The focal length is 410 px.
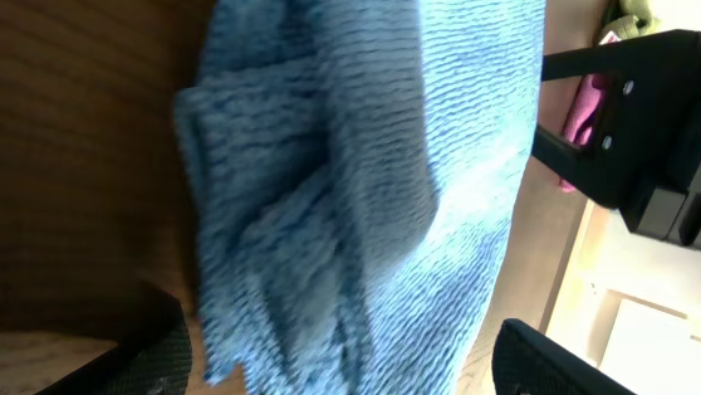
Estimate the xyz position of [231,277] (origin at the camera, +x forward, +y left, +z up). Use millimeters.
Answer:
(86, 25, -17)

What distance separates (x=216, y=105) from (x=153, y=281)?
0.142 feet

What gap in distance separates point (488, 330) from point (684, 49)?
369mm

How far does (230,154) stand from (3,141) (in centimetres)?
3.6

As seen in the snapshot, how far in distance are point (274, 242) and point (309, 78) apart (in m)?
0.04

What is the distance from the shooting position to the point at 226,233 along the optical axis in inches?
3.32

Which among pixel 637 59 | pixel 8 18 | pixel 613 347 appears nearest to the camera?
pixel 8 18

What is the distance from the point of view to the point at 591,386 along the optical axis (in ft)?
0.21

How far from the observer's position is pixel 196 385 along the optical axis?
0.359 ft

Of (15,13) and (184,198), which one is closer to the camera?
(15,13)

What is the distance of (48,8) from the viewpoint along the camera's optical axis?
0.06 metres

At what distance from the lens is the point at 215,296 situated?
8.6 cm

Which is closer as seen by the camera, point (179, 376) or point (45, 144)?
point (45, 144)

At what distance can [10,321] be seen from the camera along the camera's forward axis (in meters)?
0.07

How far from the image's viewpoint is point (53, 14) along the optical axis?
0.204 feet

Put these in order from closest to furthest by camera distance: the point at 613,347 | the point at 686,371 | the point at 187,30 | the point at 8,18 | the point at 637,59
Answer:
the point at 8,18, the point at 187,30, the point at 637,59, the point at 686,371, the point at 613,347

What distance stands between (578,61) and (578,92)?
0.36 m

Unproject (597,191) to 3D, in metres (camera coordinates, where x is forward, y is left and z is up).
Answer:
(0.167, -0.100, 0.002)

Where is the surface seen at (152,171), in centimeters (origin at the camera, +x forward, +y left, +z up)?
(8.3, 4.1, 0.5)

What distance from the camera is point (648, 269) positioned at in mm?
2209

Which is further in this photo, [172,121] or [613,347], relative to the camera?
[613,347]

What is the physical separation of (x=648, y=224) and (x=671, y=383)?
2.71m

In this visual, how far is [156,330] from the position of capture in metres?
0.08
